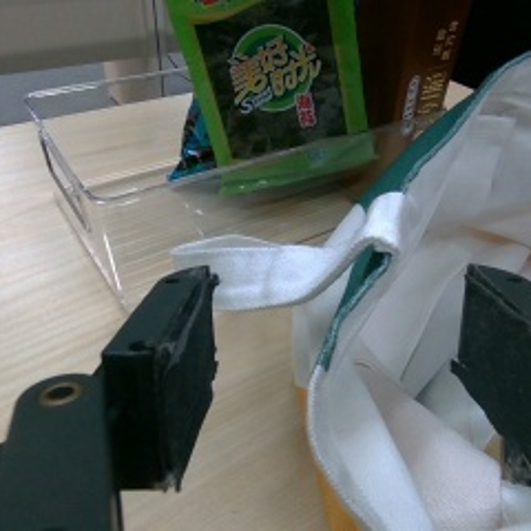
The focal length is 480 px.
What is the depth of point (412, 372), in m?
0.26
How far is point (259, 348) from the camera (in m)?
0.27
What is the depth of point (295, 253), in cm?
17.5
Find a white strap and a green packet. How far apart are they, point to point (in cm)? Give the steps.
White strap: at (273, 273), depth ~ 17.2 cm
Green packet: at (271, 49), depth ~ 29.9 cm
Difference across the image ~ 13.8 cm
Depth difference = 29.9 - 17.2 = 12.7 cm
Distance = sqrt(difference across the image**2 + depth difference**2) = sqrt(13.8**2 + 12.7**2) = 18.8 cm
